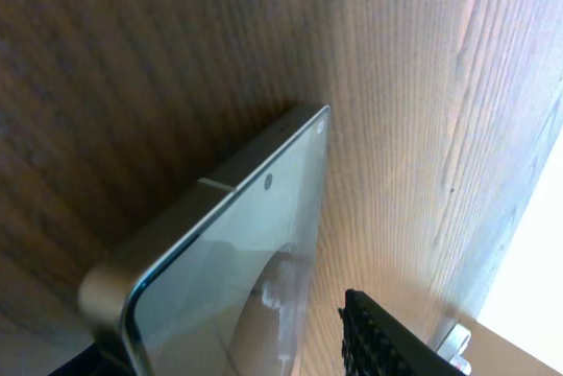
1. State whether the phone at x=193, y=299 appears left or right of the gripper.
For the phone at x=193, y=299, it's left.
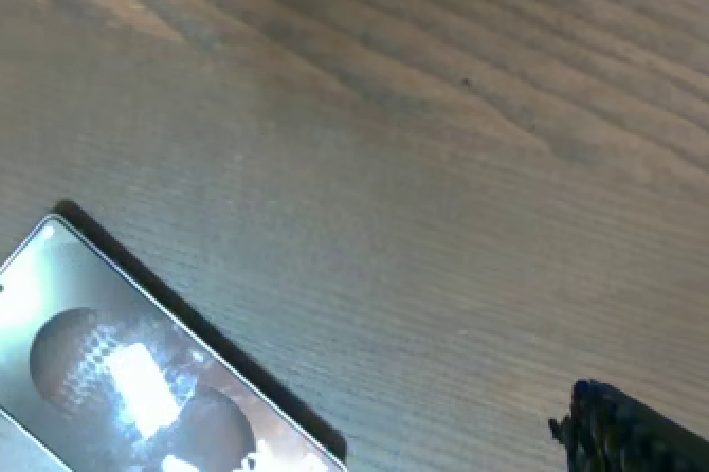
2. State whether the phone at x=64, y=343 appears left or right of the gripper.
For the phone at x=64, y=343, it's left.
